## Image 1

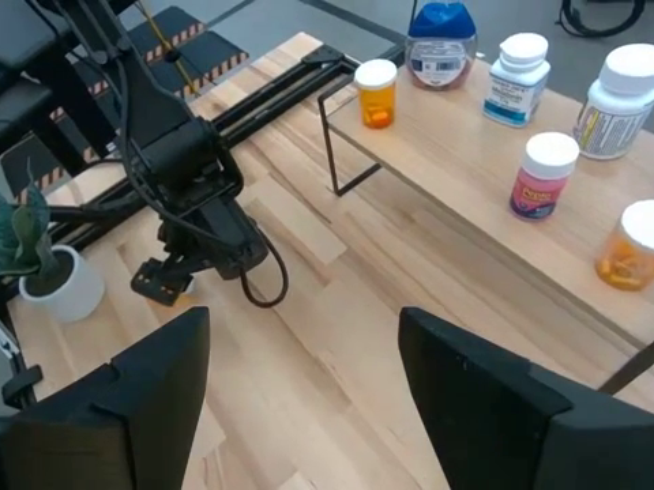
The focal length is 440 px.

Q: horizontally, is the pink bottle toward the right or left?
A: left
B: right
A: B
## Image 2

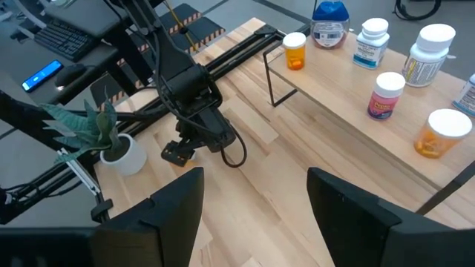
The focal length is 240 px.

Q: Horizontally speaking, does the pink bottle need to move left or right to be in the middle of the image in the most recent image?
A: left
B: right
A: A
